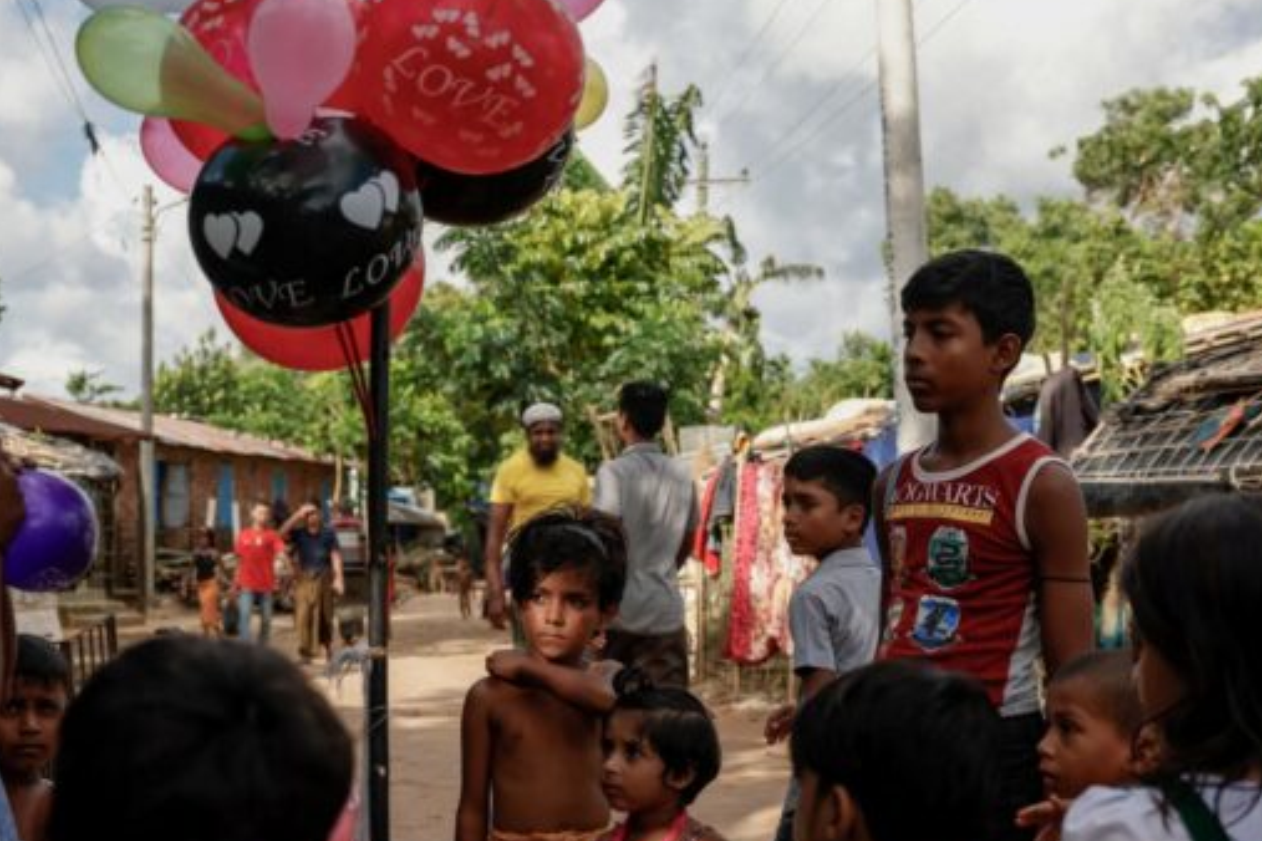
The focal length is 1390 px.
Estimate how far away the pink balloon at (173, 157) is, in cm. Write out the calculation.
Endpoints: (141, 124), (193, 186)
Real size ~ 21.6 cm
Size in the image = sqrt((193 - 141)**2 + (186 - 124)**2) = 81 px
Distance = focal length * real size / size in the image = 1390 * 21.6 / 81 = 370.7 cm
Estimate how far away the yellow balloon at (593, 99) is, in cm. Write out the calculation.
Endpoints: (596, 61), (580, 131)
Real size ~ 19.9 cm
Size in the image = sqrt((596 - 580)**2 + (131 - 61)**2) = 72 px
Distance = focal length * real size / size in the image = 1390 * 19.9 / 72 = 384.2 cm
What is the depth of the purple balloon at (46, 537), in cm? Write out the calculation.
Endpoints: (51, 470), (51, 592)
Real size ~ 29.1 cm
Size in the image = 592 - 470 = 122 px
Distance = focal length * real size / size in the image = 1390 * 29.1 / 122 = 331.5 cm
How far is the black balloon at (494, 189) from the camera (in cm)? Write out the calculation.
Endpoints: (417, 188), (570, 157)
Real size ~ 39.3 cm
Size in the image = sqrt((570 - 417)**2 + (188 - 157)**2) = 156 px
Distance = focal length * real size / size in the image = 1390 * 39.3 / 156 = 350.2 cm
